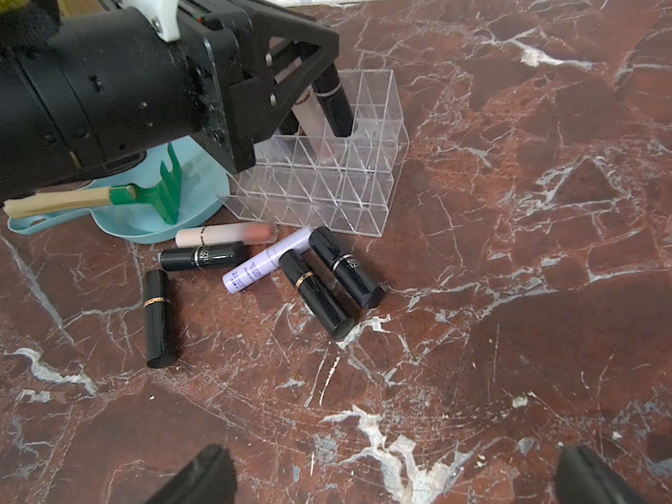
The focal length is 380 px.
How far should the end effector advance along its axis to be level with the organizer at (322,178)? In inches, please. 10.4 inches
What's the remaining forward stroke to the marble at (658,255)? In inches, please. 6.4 inches
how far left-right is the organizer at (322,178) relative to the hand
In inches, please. left: 2.6 inches
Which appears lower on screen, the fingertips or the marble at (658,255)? the fingertips
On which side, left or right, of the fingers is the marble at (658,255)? right
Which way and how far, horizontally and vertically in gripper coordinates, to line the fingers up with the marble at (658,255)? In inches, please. right: 6.9 inches, down: 1.2 inches
